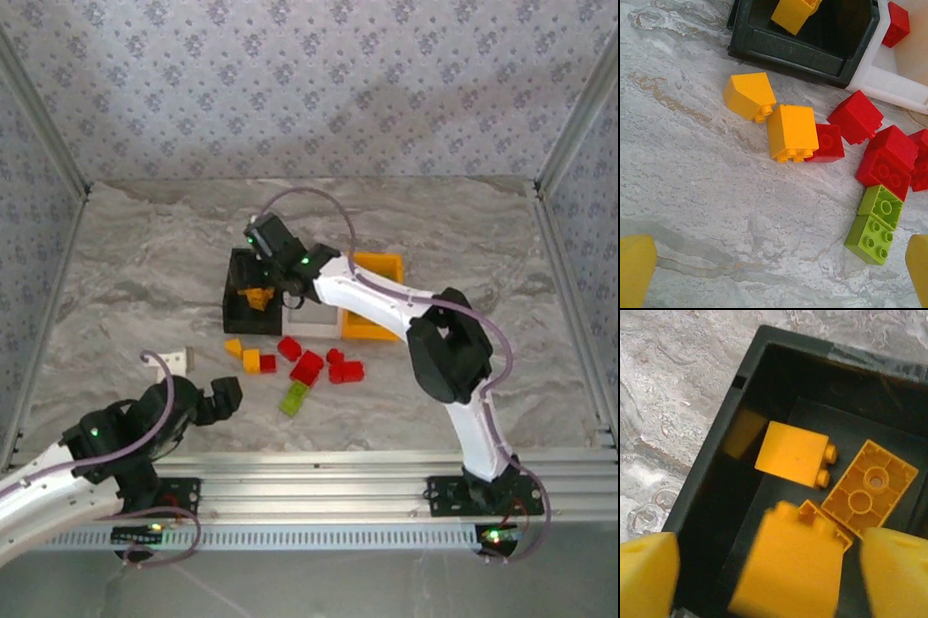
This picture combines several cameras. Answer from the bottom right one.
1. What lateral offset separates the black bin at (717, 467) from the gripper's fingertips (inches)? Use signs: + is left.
1.0
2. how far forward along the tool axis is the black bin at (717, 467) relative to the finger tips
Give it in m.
0.067
